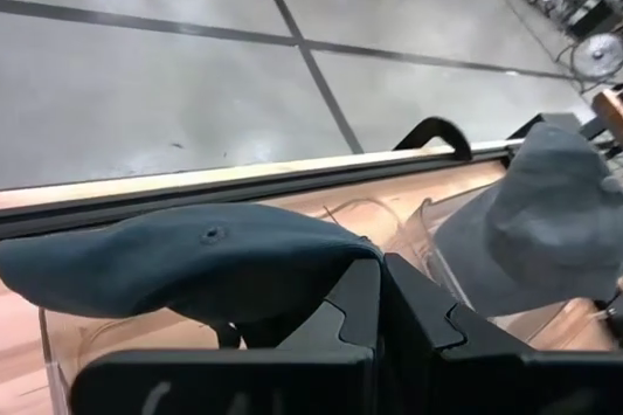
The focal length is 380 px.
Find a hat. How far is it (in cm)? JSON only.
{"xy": [540, 241], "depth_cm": 38.5}
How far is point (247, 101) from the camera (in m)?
1.647
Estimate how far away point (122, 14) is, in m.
1.543
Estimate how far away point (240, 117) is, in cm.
158.1
